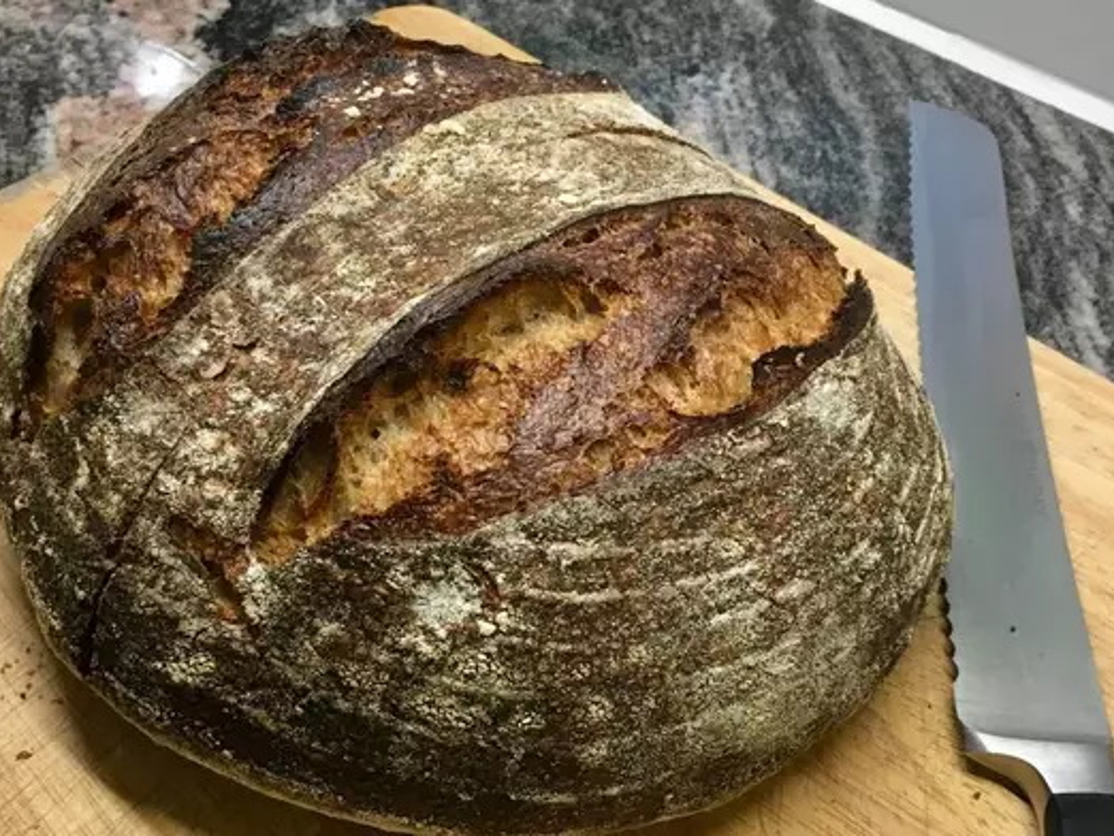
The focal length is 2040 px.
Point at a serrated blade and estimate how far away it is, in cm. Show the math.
Pixel: (995, 461)
Edges: (937, 109), (1046, 781)
Size in the image = √((1046 − 937)² + (781 − 109)²) = 681 px
Actual size ≈ 17.5 cm
Depth = focal length × actual size ÷ size in the image = 2040 × 17.5 ÷ 681 = 52.4 cm
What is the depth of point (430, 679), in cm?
41.9
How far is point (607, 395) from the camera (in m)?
0.430
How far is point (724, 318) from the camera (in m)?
0.450
